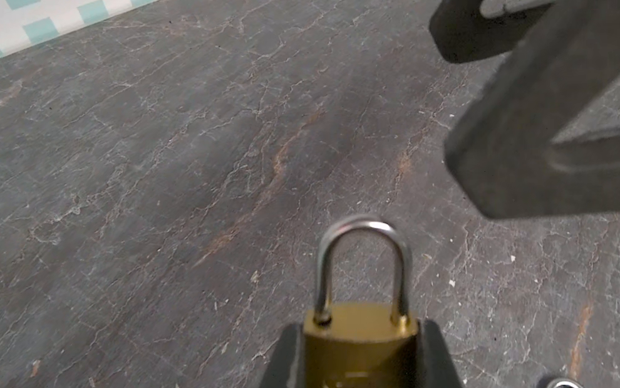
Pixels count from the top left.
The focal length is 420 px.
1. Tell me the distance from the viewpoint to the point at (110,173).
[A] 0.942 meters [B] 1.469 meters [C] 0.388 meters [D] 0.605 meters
C
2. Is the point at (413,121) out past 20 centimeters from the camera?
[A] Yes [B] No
A
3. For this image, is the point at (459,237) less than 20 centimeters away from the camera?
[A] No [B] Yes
A
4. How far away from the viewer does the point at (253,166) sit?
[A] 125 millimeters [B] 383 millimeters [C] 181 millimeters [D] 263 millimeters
B
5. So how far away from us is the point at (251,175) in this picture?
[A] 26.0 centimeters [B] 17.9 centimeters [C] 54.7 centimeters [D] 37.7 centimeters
D
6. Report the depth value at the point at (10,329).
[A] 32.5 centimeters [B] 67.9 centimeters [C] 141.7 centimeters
A
